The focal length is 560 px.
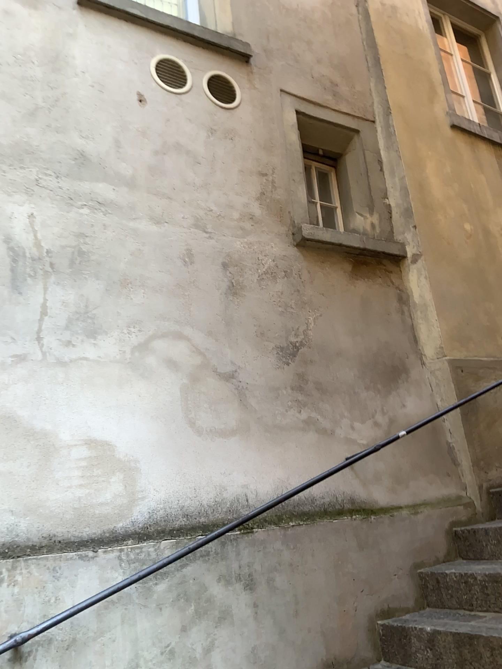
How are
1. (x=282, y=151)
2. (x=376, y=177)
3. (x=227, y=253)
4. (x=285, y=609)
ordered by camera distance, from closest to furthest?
(x=285, y=609) → (x=227, y=253) → (x=282, y=151) → (x=376, y=177)

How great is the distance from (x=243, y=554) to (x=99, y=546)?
590 mm

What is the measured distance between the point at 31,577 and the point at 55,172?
69.7 inches

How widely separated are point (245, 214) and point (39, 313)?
1.33 meters

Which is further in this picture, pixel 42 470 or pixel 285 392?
pixel 285 392

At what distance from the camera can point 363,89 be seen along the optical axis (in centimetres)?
405

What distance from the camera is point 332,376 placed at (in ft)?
9.93

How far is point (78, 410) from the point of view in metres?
2.30

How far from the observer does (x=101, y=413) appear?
2.34 m

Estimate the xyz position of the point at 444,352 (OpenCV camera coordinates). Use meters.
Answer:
(1.16, 0.12, 3.37)

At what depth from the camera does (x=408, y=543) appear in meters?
2.70

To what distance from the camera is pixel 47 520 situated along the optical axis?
2.05 m

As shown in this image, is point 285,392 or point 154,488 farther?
point 285,392

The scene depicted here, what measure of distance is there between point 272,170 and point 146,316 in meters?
1.33

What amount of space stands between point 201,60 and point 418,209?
1.65 metres

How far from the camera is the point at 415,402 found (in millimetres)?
3170

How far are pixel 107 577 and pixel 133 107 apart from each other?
2314mm

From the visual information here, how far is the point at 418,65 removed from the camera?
14.2 ft

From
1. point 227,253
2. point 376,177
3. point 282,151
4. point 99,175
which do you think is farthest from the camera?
point 376,177

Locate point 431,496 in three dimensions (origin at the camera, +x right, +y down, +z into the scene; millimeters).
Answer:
(932, 852, 2906)

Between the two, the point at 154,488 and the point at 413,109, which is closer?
the point at 154,488

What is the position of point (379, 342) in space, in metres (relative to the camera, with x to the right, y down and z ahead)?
(0.75, 0.06, 3.30)

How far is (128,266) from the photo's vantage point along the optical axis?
2.70 m
